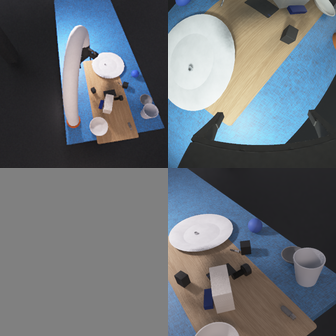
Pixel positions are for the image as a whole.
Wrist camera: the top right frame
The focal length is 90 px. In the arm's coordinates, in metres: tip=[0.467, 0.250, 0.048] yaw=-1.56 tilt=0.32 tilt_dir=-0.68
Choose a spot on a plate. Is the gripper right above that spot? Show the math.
Plate: at (199, 52)
Spot straight below the gripper: (254, 92)
Gap right in the image ≈ -0.134 m
Gap up in the image ≈ 0.106 m
Image right, in the arm's axes = (cos(yaw), sin(yaw)) = (cos(-1.56), sin(-1.56)) = (0.011, -1.000)
Image up, in the arm's axes = (-sin(yaw), cos(yaw)) = (1.000, 0.011)
Move = gap right × image right + gap up × image up = -0.134 × (0.011, -1.000) + 0.106 × (1.000, 0.011) = (0.105, 0.135) m
New position = tip + move = (0.467, 0.250) + (0.105, 0.135) = (0.572, 0.385) m
Length of the move = √(0.105² + 0.135²) = 0.171 m
Lined up (within 0.02 m)? 0.171 ≥ 0.02, so no
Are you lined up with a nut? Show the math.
Nut: at (191, 68)
Spot straight below the gripper: (254, 92)
Gap right in the image ≈ -0.154 m
Gap up in the image ≈ 0.069 m
Image right, in the arm's axes = (cos(yaw), sin(yaw)) = (cos(-1.56), sin(-1.56)) = (0.011, -1.000)
Image up, in the arm's axes = (-sin(yaw), cos(yaw)) = (1.000, 0.011)
Move = gap right × image right + gap up × image up = -0.154 × (0.011, -1.000) + 0.069 × (1.000, 0.011) = (0.067, 0.155) m
New position = tip + move = (0.467, 0.250) + (0.067, 0.155) = (0.534, 0.405) m
Length of the move = √(0.067² + 0.155²) = 0.169 m
Lined up (within 0.02 m)? 0.169 ≥ 0.02, so no
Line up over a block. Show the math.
Block: at (289, 35)
Spot straight below the gripper: (254, 92)
Gap right in the image ≈ 0.075 m
Gap up in the image ≈ 0.132 m
Image right, in the arm's axes = (cos(yaw), sin(yaw)) = (cos(-1.56), sin(-1.56)) = (0.011, -1.000)
Image up, in the arm's axes = (-sin(yaw), cos(yaw)) = (1.000, 0.011)
Move = gap right × image right + gap up × image up = 0.075 × (0.011, -1.000) + 0.132 × (1.000, 0.011) = (0.133, -0.074) m
New position = tip + move = (0.467, 0.250) + (0.133, -0.074) = (0.600, 0.176) m
Length of the move = √(0.133² + (-0.074)²) = 0.152 m
Lined up before the move (within 0.02 m)? 0.152 ≥ 0.02, so no
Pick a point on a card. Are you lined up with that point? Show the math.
Card: at (262, 5)
Spot straight below the gripper: (254, 92)
Gap right in the image ≈ 0.023 m
Gap up in the image ≈ 0.239 m
Image right, in the arm's axes = (cos(yaw), sin(yaw)) = (cos(-1.56), sin(-1.56)) = (0.011, -1.000)
Image up, in the arm's axes = (-sin(yaw), cos(yaw)) = (1.000, 0.011)
Move = gap right × image right + gap up × image up = 0.023 × (0.011, -1.000) + 0.239 × (1.000, 0.011) = (0.239, -0.020) m
New position = tip + move = (0.467, 0.250) + (0.239, -0.020) = (0.706, 0.230) m
Length of the move = √(0.239² + (-0.020)²) = 0.240 m
Lined up (within 0.02 m)? 0.240 ≥ 0.02, so no
